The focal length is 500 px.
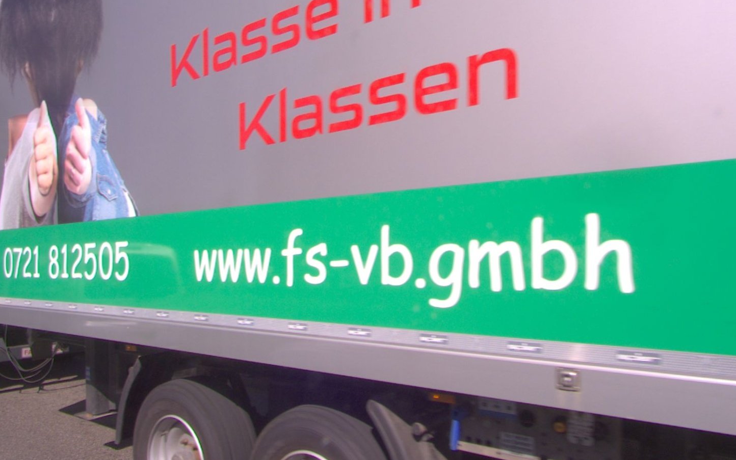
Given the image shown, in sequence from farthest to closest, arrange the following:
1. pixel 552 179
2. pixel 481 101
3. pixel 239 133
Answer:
1. pixel 239 133
2. pixel 481 101
3. pixel 552 179

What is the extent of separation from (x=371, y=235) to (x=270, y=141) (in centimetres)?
74

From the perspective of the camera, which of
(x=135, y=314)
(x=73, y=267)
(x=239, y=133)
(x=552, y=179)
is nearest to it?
(x=552, y=179)

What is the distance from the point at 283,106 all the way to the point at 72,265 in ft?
17.0

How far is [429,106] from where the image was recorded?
176 centimetres

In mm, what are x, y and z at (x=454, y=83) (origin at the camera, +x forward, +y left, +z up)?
(1528, -265, 424)

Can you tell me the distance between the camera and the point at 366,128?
1.73 m

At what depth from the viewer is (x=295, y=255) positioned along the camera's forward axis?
2.09m

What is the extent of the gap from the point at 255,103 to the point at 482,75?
3.59ft

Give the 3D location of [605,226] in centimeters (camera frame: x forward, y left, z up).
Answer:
(122, -59, 1)

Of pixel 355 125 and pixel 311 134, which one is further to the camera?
pixel 311 134

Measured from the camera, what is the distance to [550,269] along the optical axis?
1.39 metres

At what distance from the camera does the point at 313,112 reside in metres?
2.04

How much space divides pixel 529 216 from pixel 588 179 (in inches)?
10.9

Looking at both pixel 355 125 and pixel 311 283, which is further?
pixel 311 283

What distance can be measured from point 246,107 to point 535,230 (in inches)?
56.4

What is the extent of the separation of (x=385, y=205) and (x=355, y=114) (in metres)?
0.43

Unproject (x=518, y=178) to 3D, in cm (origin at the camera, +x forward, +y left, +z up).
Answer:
(140, -42, 14)

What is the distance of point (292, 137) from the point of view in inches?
82.8

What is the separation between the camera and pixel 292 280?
207 cm

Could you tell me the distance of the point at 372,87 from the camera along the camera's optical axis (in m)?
1.68

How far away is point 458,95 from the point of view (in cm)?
153

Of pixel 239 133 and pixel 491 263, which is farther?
pixel 239 133
